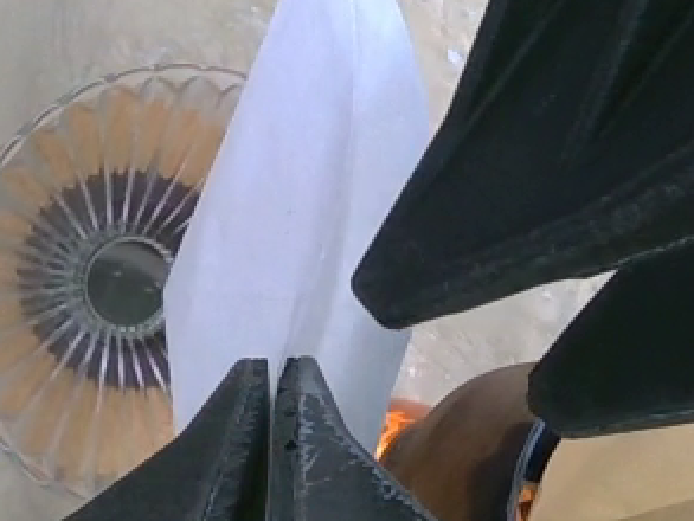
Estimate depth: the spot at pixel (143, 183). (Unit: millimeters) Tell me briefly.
The camera sees the spot at pixel (143, 183) at a depth of 253 millimeters.

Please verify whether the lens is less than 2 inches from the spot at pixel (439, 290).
No.

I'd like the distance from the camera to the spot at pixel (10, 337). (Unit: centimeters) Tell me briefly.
From where the picture was taken, the spot at pixel (10, 337) is about 23 centimeters away.

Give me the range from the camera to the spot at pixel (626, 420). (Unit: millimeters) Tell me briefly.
Measured from the camera, the spot at pixel (626, 420) is 142 millimeters away.

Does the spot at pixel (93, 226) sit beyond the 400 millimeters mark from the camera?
No.

